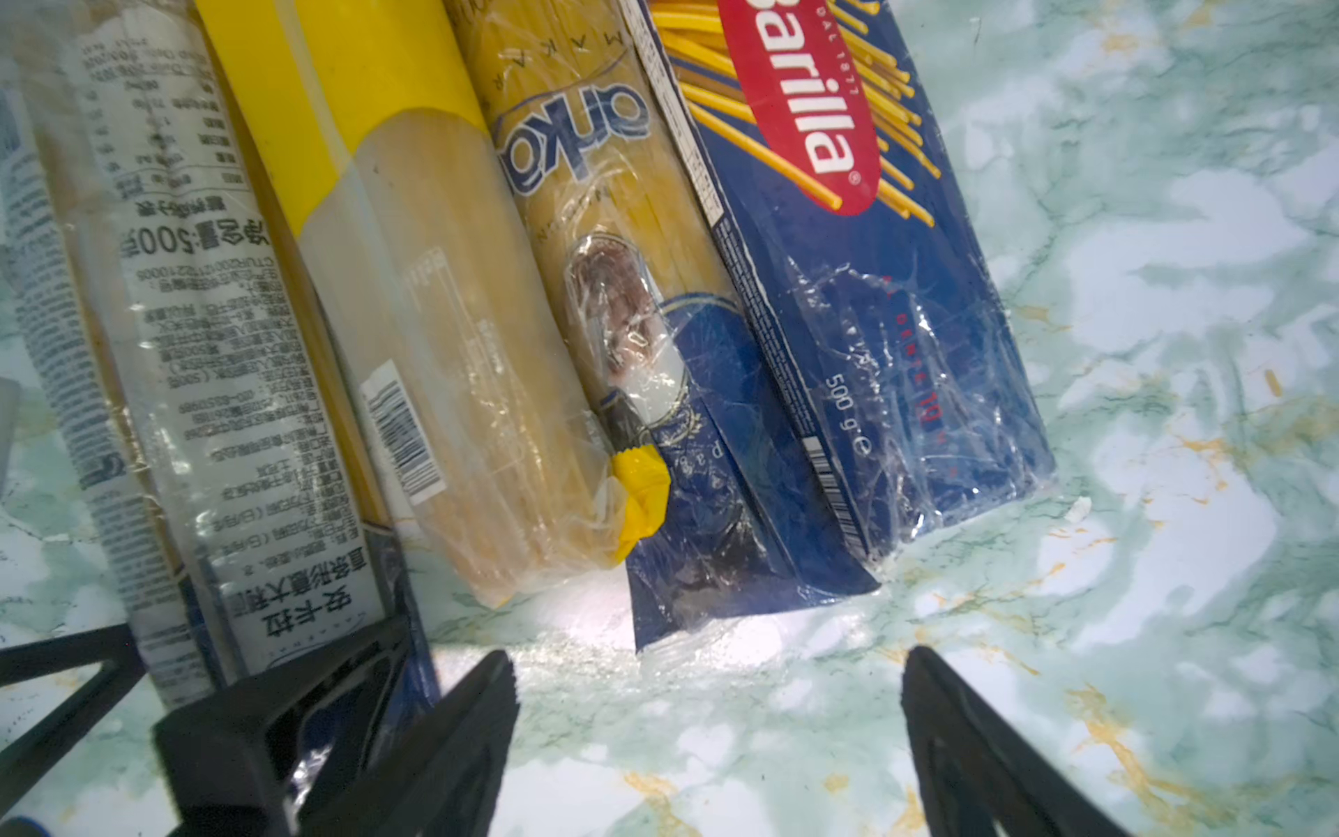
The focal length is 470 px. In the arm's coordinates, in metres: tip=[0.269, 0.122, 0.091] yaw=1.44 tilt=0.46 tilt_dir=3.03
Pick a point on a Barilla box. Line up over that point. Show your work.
Barilla box: at (788, 85)
Spot straight below the gripper: (703, 588)
Gap right in the image ≈ 0.022 m
Gap up in the image ≈ 0.132 m
Image right, in the arm's axes = (cos(yaw), sin(yaw)) = (cos(1.44), sin(1.44)) = (0.130, 0.991)
Image up, in the arm's axes = (-sin(yaw), cos(yaw)) = (-0.991, 0.130)
Move = gap right × image right + gap up × image up = 0.022 × (0.130, 0.991) + 0.132 × (-0.991, 0.130) = (-0.128, 0.039) m
Target = tip + move = (0.269, 0.122) + (-0.128, 0.039) = (0.141, 0.161) m
Length of the move = √((-0.128)² + 0.039²) = 0.134 m
Lined up already (within 0.02 m)? 0.134 ≥ 0.02, so no
